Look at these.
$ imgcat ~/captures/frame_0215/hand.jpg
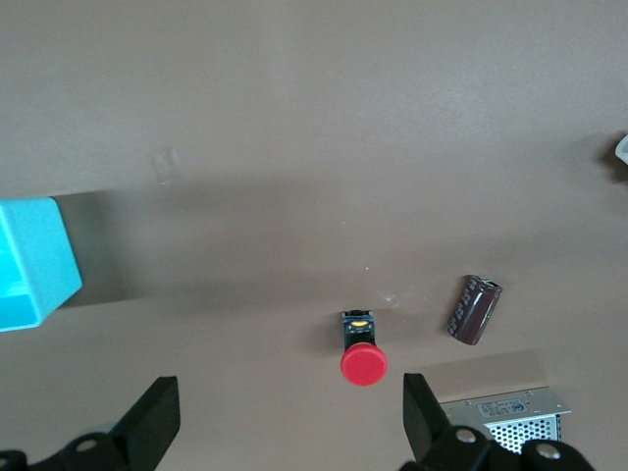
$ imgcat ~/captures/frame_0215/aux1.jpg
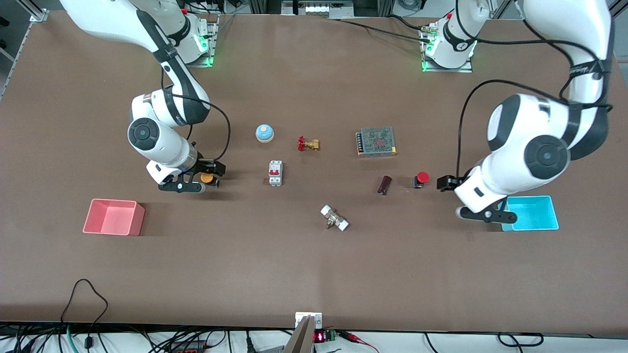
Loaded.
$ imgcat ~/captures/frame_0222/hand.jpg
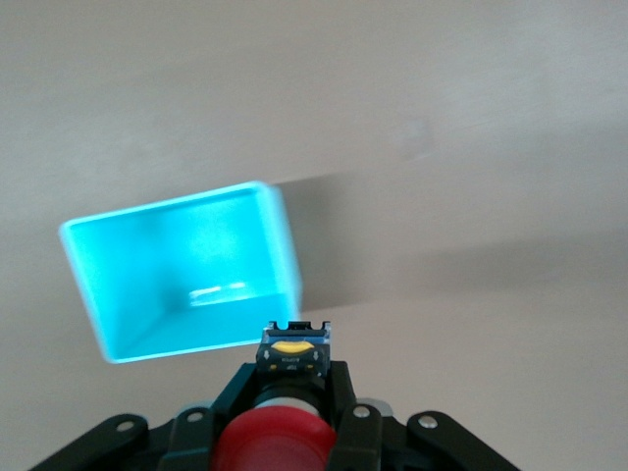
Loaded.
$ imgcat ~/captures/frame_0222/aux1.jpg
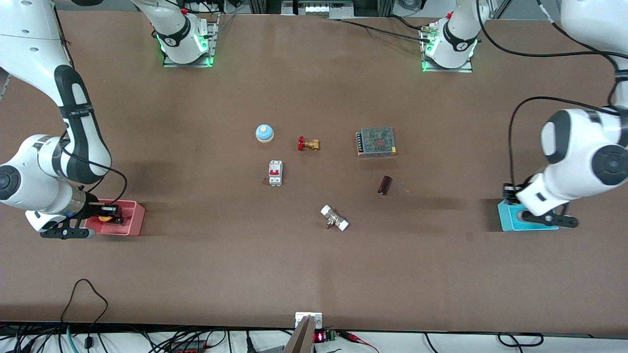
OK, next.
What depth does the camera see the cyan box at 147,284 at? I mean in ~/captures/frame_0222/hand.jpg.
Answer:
331 mm.
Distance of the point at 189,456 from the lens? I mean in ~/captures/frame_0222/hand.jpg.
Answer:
90 mm.
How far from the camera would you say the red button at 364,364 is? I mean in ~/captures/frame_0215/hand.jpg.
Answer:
312 mm.
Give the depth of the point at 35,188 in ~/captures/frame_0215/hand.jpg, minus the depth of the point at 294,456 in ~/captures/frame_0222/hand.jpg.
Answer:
252 mm.
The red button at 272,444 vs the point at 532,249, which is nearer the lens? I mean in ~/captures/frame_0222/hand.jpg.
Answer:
The red button at 272,444.
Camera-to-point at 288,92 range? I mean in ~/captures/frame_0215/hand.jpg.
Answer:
332 mm.
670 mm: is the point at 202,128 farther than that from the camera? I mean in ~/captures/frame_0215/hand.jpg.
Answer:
Nope.
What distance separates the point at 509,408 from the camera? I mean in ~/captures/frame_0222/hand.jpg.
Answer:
331 mm.
